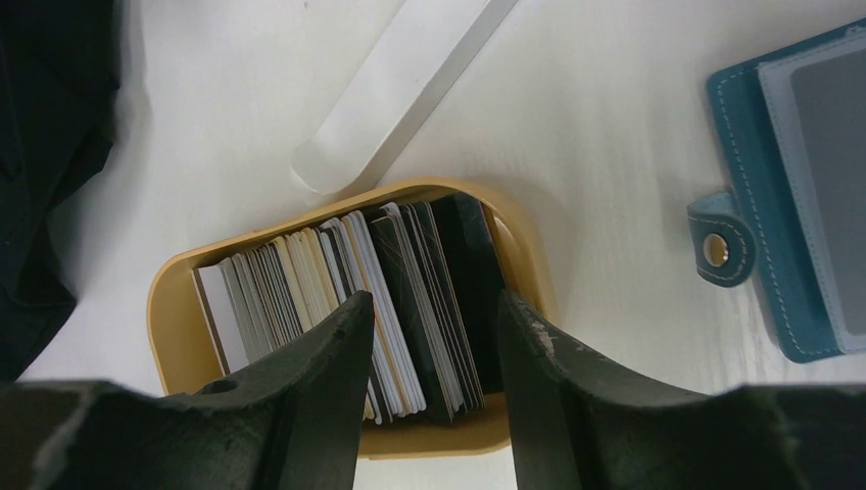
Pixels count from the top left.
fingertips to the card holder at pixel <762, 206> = 11.4 cm
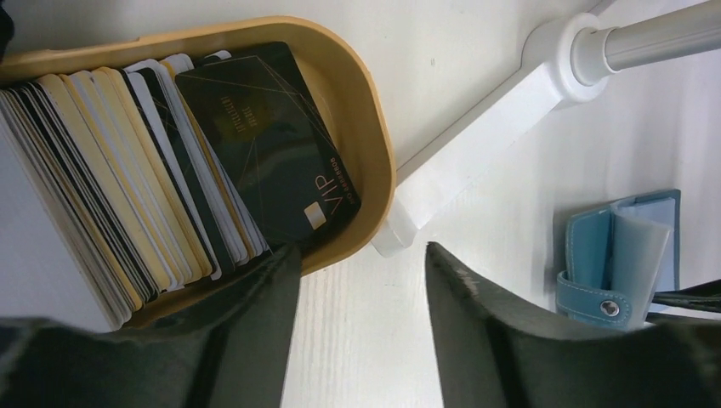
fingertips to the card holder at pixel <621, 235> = 22.8 cm
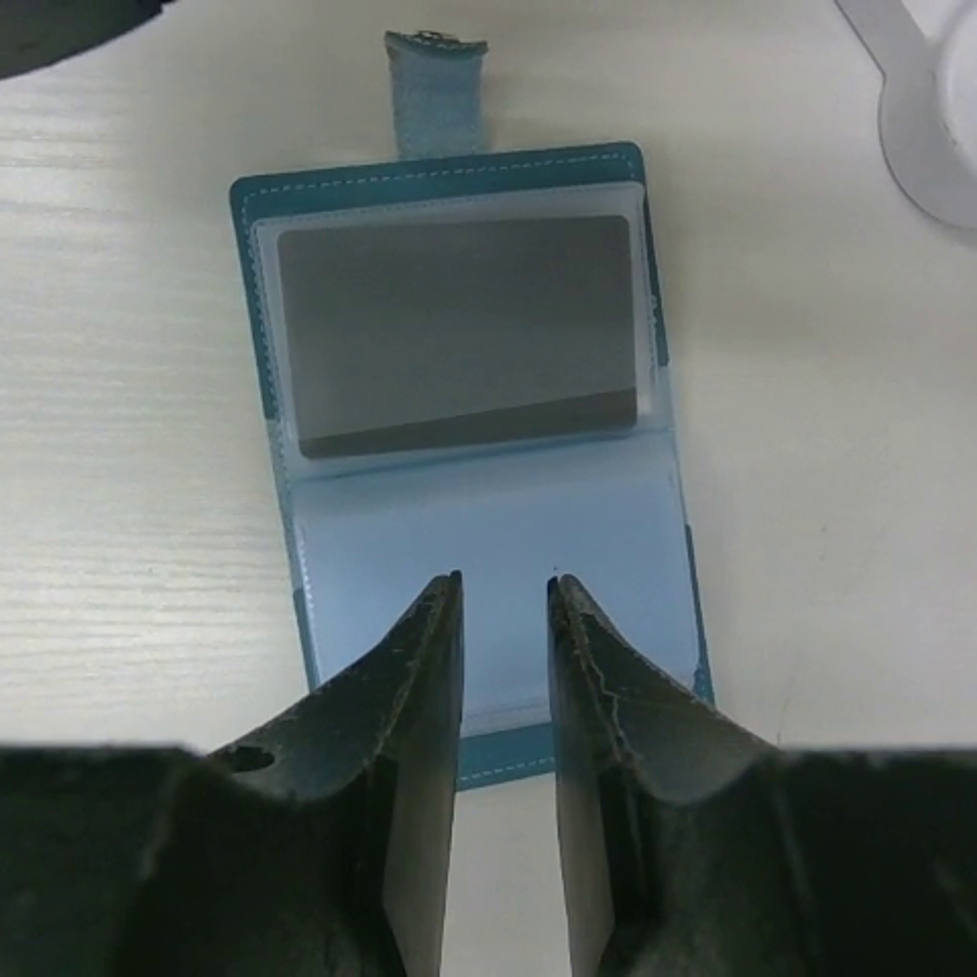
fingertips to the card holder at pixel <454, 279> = 9.3 cm
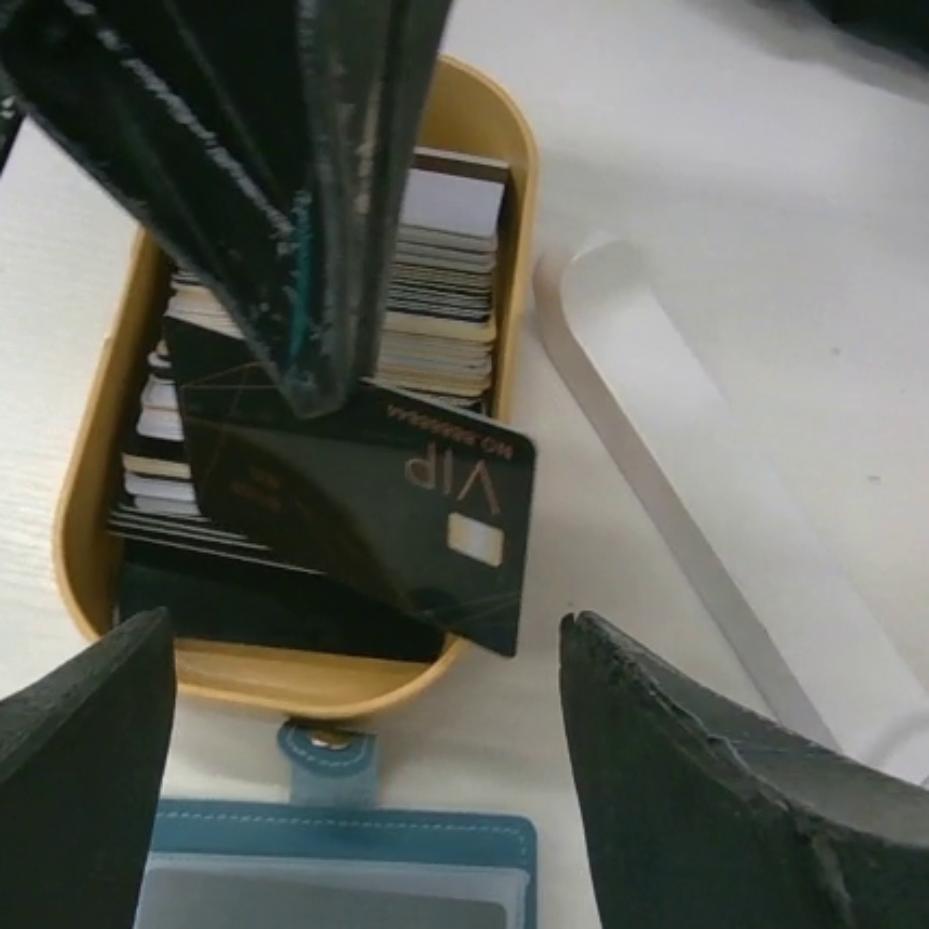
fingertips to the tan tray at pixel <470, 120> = 18.2 cm
